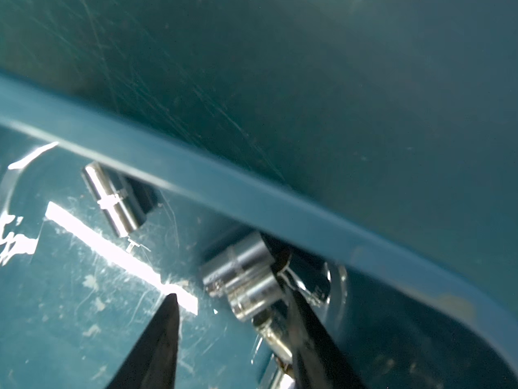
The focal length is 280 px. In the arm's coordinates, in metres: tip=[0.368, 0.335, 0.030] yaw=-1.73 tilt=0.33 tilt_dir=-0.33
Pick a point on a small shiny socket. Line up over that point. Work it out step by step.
Small shiny socket: pixel (112, 191)
Spot straight below the gripper: (227, 308)
Offset right in the picture ≈ -0.040 m
Offset up in the picture ≈ 0.040 m
Picture right, in the arm's axes = (cos(yaw), sin(yaw)) = (cos(-1.73), sin(-1.73)) = (-0.159, -0.987)
Picture up, in the arm's axes = (-sin(yaw), cos(yaw)) = (0.987, -0.159)
Move = offset right × picture right + offset up × picture up = -0.040 × (-0.159, -0.987) + 0.040 × (0.987, -0.159) = (0.046, 0.033) m
Goal = tip + move = (0.368, 0.335) + (0.046, 0.033) = (0.414, 0.368) m
Distance to move = √(0.046² + 0.033²) = 0.057 m
Lined up before the move (within 0.02 m)? 0.057 ≥ 0.02, so no
